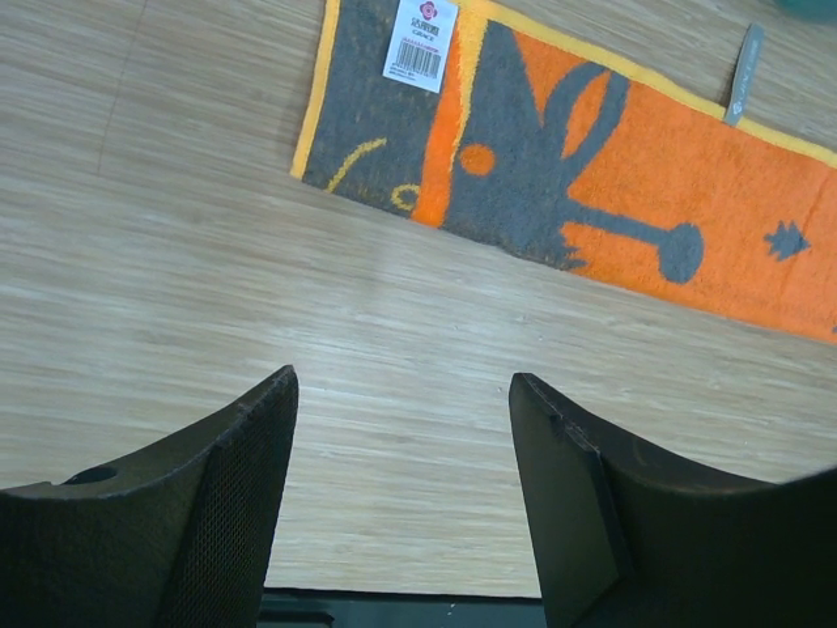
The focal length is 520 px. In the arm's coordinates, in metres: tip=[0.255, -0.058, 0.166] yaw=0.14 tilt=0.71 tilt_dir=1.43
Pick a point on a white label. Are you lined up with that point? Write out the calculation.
White label: pixel (423, 32)
Spot straight below the gripper: (347, 297)
Offset right in the picture ≈ 0.042 m
Offset up in the picture ≈ 0.142 m
Picture right, in the arm's axes = (cos(yaw), sin(yaw)) = (cos(0.14), sin(0.14)) = (0.990, 0.140)
Picture up, in the arm's axes = (-sin(yaw), cos(yaw)) = (-0.140, 0.990)
Move = offset right × picture right + offset up × picture up = 0.042 × (0.990, 0.140) + 0.142 × (-0.140, 0.990) = (0.022, 0.146) m
New position = tip + move = (0.255, -0.058) + (0.022, 0.146) = (0.277, 0.088) m
Length of the move = √(0.022² + 0.146²) = 0.148 m
Lined up (within 0.02 m)? 0.148 ≥ 0.02, so no
